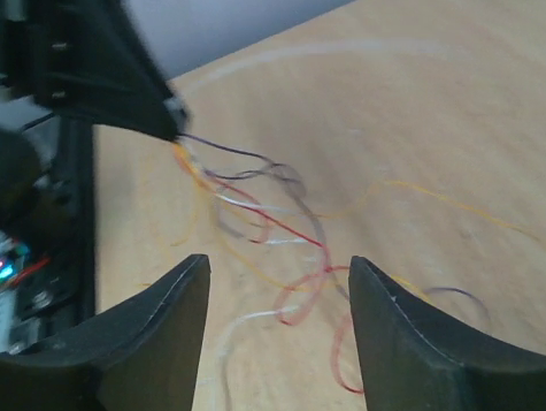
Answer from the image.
The difference in camera distance, the spot at (x=381, y=100) minus the spot at (x=125, y=21), is 259 mm.
The difference in camera distance, the spot at (x=483, y=70) minus the spot at (x=9, y=28), is 263 mm.
The difference in camera distance, the spot at (x=316, y=380) minus the spot at (x=1, y=47), is 89 mm.
From the look of it, the spot at (x=4, y=305) is 478 mm from the camera.
In the real scene, the spot at (x=4, y=305) and the spot at (x=125, y=21) are separated by 358 mm, point to point.
